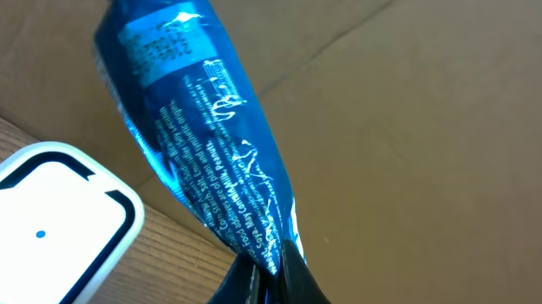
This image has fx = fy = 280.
Figure out whether the spot at (x=119, y=266) or the spot at (x=173, y=149) is nearer the camera.
A) the spot at (x=173, y=149)
B) the spot at (x=119, y=266)
A) the spot at (x=173, y=149)
What's the distance to the spot at (x=389, y=156) from the camera position?
A) 9.7 inches
B) 6.3 inches
A) 9.7 inches
How far are the spot at (x=322, y=85) and the spot at (x=514, y=246) from each other?
A) 12.0 inches
B) 6.2 inches
A) 12.0 inches
Now determine: the spot at (x=322, y=85) or the spot at (x=514, y=246), which is farther from the camera?
A) the spot at (x=514, y=246)
B) the spot at (x=322, y=85)
A) the spot at (x=514, y=246)
How far does the spot at (x=521, y=137) lie from the point of view of this shot?
A) 4.0 inches
B) 8.7 inches
C) 1.8 inches
B) 8.7 inches
What's the range from the camera to the spot at (x=522, y=105)?
A) 4.0 inches
B) 8.0 inches
B) 8.0 inches
Please compute the straight-line distance between the spot at (x=521, y=137) and the spot at (x=119, y=266).
A) 8.2 inches
B) 4.8 inches
C) 14.1 inches
D) 24.1 inches
C) 14.1 inches
